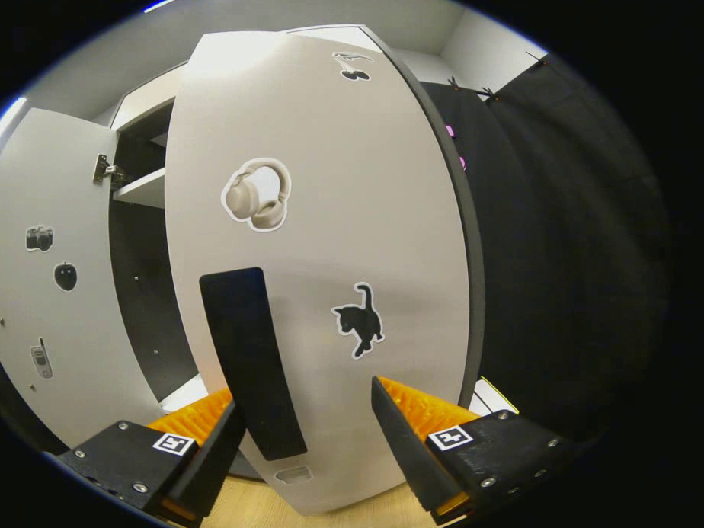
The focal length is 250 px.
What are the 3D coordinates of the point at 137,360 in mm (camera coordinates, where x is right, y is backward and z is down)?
(-347, -251, 184)

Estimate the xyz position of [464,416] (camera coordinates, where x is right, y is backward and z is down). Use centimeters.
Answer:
(6.2, -8.9, 8.4)

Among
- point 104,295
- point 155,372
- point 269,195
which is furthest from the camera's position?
point 155,372

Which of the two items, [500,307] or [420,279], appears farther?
[500,307]

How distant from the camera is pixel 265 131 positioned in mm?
150

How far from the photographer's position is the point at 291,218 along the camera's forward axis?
15.7 centimetres

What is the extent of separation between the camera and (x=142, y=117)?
0.230 m

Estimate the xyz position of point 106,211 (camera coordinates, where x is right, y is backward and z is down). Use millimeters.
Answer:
(-384, -225, -105)

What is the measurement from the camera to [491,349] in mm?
650

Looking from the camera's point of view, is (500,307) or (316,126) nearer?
(316,126)

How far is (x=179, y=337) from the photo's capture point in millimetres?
389

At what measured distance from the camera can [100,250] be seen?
214 mm

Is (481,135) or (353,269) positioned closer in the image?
(353,269)

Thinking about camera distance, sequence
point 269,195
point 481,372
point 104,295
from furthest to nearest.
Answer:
point 481,372, point 104,295, point 269,195

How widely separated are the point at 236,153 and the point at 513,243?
2.612 feet

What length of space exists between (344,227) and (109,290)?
1.211ft

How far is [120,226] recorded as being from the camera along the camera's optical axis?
26.5cm

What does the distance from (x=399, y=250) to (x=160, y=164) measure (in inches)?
21.70

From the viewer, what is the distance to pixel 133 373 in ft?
0.737

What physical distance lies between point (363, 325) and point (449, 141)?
7.65 inches

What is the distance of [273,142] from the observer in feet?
0.499

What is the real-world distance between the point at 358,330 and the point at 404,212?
0.102 m

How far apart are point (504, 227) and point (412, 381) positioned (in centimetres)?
68.5
